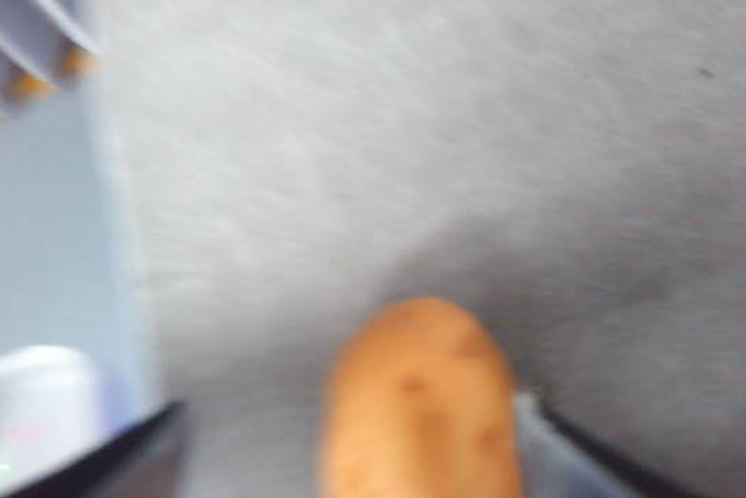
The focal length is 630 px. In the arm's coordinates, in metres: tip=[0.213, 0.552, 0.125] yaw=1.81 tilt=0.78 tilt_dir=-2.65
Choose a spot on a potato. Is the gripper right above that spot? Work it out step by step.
Potato: pixel (424, 454)
Spot straight below the gripper: (392, 438)
Error right in the image ≈ 0.008 m
Error up in the image ≈ -0.004 m
Image right, in the arm's axes = (cos(yaw), sin(yaw)) = (cos(1.81), sin(1.81)) = (-0.237, 0.972)
Image up, in the arm's axes = (-sin(yaw), cos(yaw)) = (-0.972, -0.237)
Move = error right * image right + error up * image up = 0.008 * (-0.237, 0.972) + (-0.004) * (-0.972, -0.237) = (0.002, 0.009) m
Target = tip + move = (0.213, 0.552) + (0.002, 0.009) = (0.215, 0.561) m
Length of the move = sqrt(0.002^2 + 0.009^2) = 0.009 m
Lined up (within 0.02 m)? 0.009 < 0.02, so yes
